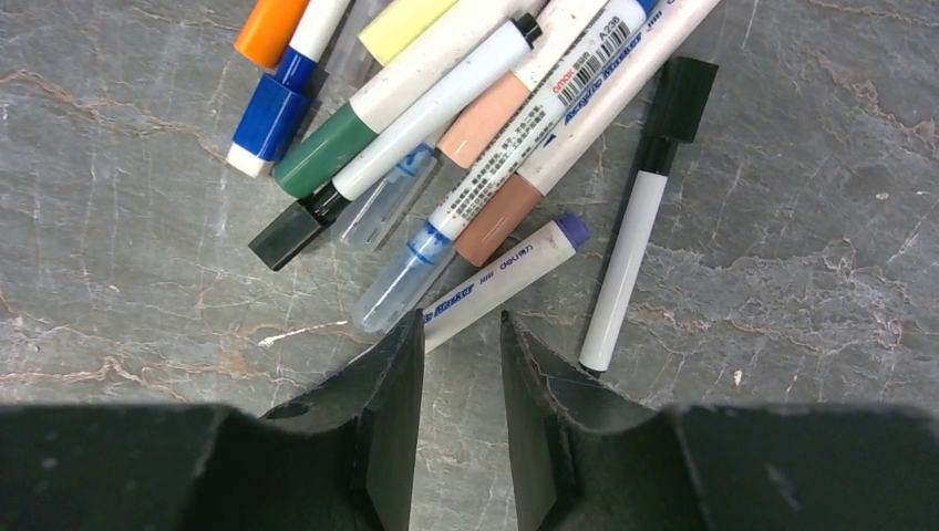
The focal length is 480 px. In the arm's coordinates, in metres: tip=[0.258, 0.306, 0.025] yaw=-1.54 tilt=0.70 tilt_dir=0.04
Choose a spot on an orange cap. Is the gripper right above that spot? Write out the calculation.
Orange cap: pixel (271, 22)
Where the gripper would land: (462, 314)
Offset right in the image ≈ -0.054 m
Offset up in the image ≈ 0.089 m
Image right, in the arm's axes = (cos(yaw), sin(yaw)) = (cos(-1.54), sin(-1.54)) = (0.031, -1.000)
Image up, in the arm's axes = (-sin(yaw), cos(yaw)) = (1.000, 0.031)
Move = offset right · image right + offset up · image up = -0.054 · (0.031, -1.000) + 0.089 · (1.000, 0.031) = (0.087, 0.057) m
Target = tip + move = (0.258, 0.306) + (0.087, 0.057) = (0.345, 0.363) m
Length of the move = √(0.087² + 0.057²) = 0.104 m
Lined up (within 0.02 m)? 0.104 ≥ 0.02, so no
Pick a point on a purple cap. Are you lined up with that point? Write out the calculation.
Purple cap: pixel (571, 226)
Where the gripper would land: (462, 314)
Offset right in the image ≈ 0.036 m
Offset up in the image ≈ 0.029 m
Image right, in the arm's axes = (cos(yaw), sin(yaw)) = (cos(-1.54), sin(-1.54)) = (0.031, -1.000)
Image up, in the arm's axes = (-sin(yaw), cos(yaw)) = (1.000, 0.031)
Move = offset right · image right + offset up · image up = 0.036 · (0.031, -1.000) + 0.029 · (1.000, 0.031) = (0.030, -0.035) m
Target = tip + move = (0.258, 0.306) + (0.030, -0.035) = (0.288, 0.271) m
Length of the move = √(0.030² + (-0.035)²) = 0.046 m
Lined up (within 0.02 m)? 0.046 ≥ 0.02, so no
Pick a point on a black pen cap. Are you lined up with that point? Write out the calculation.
Black pen cap: pixel (685, 80)
Where the gripper would land: (462, 314)
Offset right in the image ≈ 0.065 m
Offset up in the image ≈ 0.071 m
Image right, in the arm's axes = (cos(yaw), sin(yaw)) = (cos(-1.54), sin(-1.54)) = (0.031, -1.000)
Image up, in the arm's axes = (-sin(yaw), cos(yaw)) = (1.000, 0.031)
Move = offset right · image right + offset up · image up = 0.065 · (0.031, -1.000) + 0.071 · (1.000, 0.031) = (0.073, -0.063) m
Target = tip + move = (0.258, 0.306) + (0.073, -0.063) = (0.331, 0.243) m
Length of the move = √(0.073² + (-0.063)²) = 0.096 m
Lined up (within 0.02 m)? 0.096 ≥ 0.02, so no
